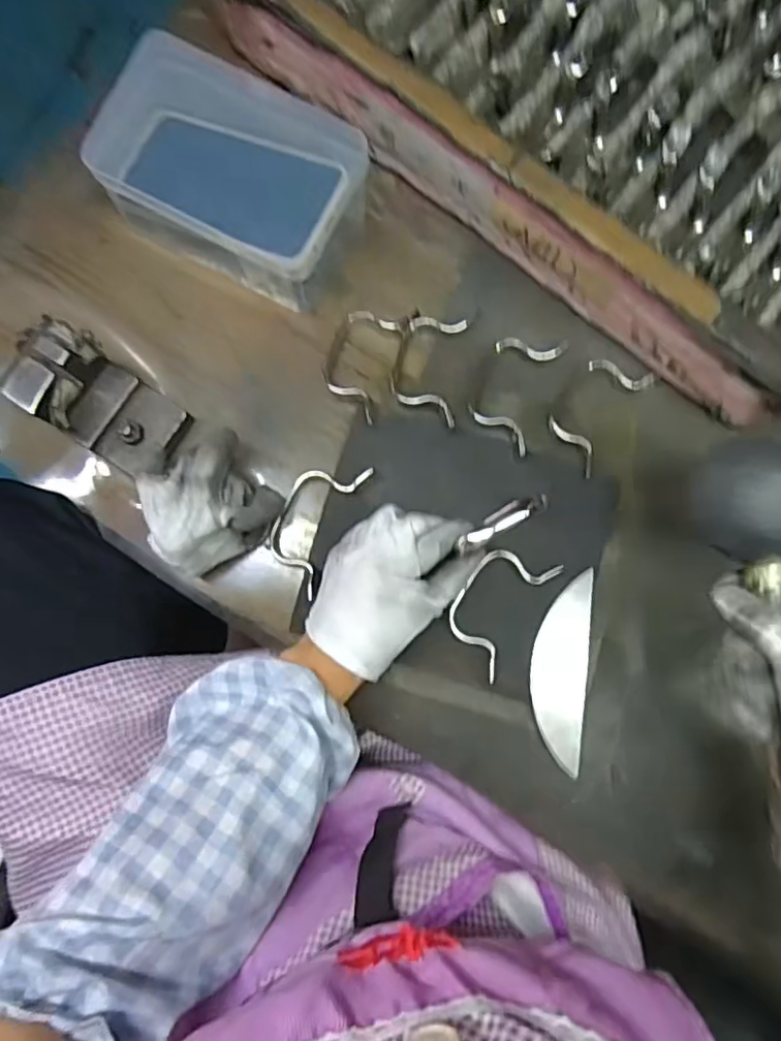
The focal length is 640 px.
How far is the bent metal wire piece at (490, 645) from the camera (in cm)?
45.6
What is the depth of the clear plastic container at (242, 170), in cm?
47.8
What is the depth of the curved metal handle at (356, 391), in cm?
49.1
